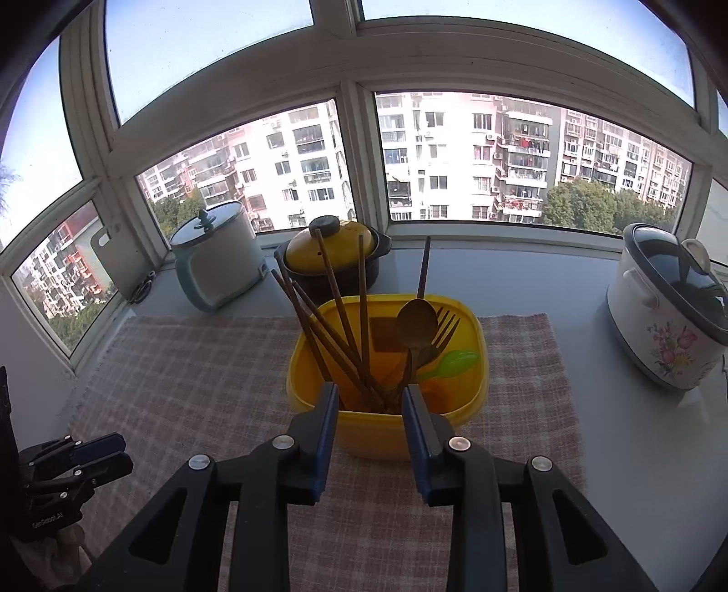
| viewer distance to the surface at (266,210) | 604 mm |
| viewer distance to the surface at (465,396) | 193 mm |
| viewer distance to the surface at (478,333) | 199 mm |
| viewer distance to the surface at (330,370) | 247 mm |
